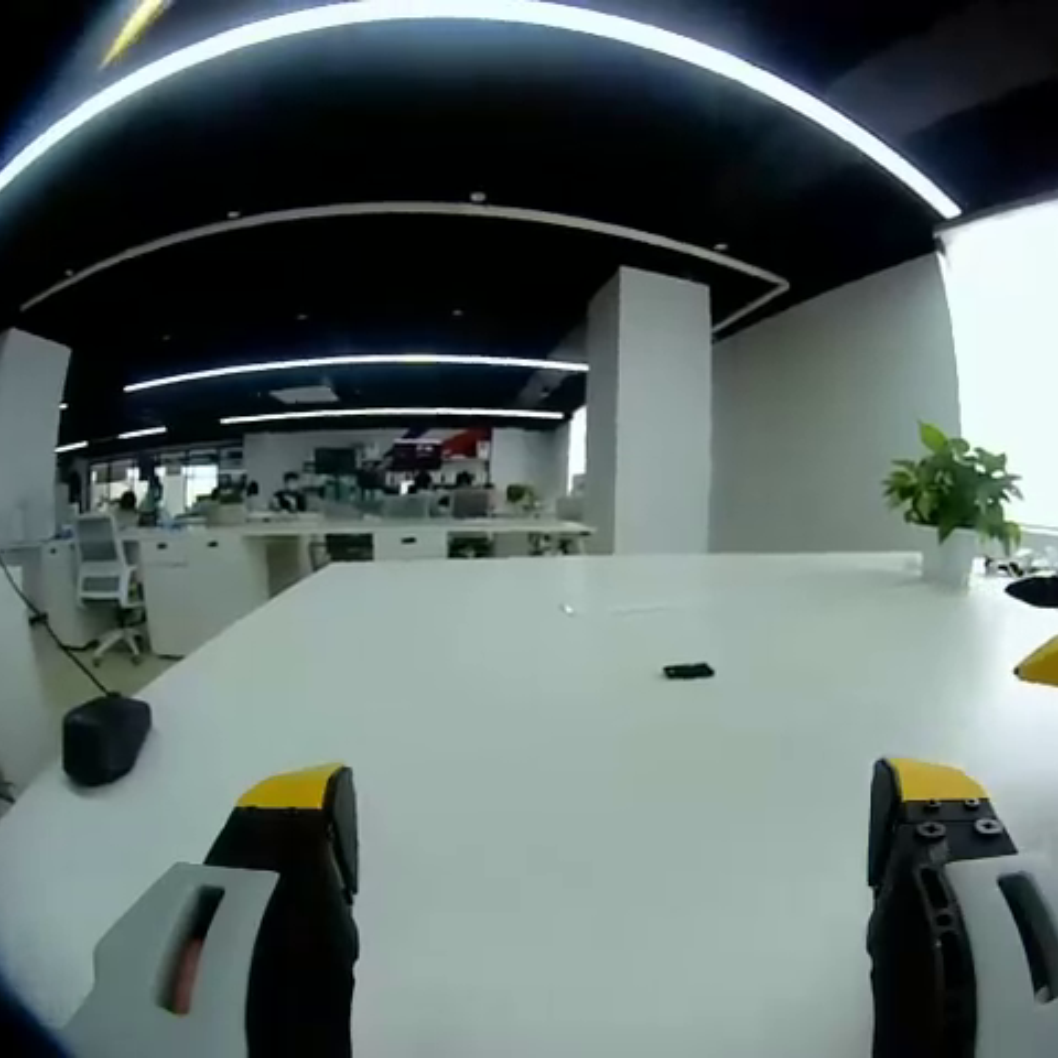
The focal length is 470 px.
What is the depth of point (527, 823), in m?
0.184
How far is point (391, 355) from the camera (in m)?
4.284
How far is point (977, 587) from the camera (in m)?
0.785
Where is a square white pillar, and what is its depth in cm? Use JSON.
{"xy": [649, 320], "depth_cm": 294.6}
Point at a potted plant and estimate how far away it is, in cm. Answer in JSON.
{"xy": [953, 490], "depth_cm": 82.1}
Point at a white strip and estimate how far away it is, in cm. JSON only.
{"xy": [369, 358], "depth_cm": 424.0}
